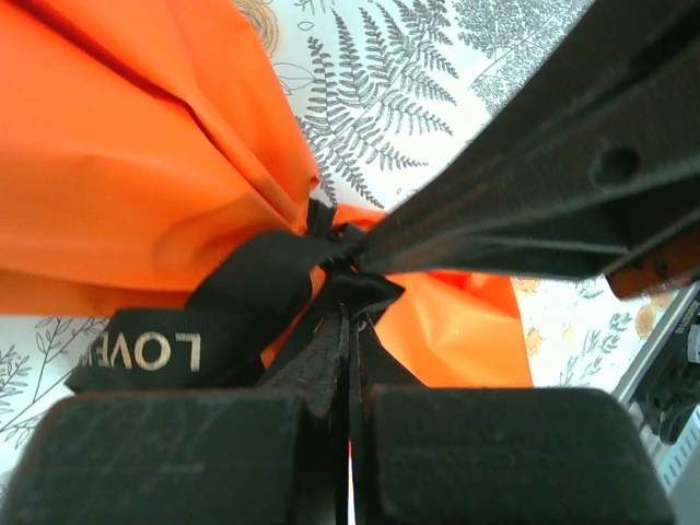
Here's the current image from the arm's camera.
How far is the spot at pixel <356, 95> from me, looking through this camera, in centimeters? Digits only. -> 24
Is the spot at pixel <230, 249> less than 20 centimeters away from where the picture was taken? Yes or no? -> yes
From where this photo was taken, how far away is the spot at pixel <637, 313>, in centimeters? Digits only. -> 37
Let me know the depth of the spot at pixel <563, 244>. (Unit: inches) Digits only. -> 5
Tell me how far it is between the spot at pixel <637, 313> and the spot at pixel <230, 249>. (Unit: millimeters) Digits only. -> 369
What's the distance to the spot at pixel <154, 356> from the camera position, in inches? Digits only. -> 5
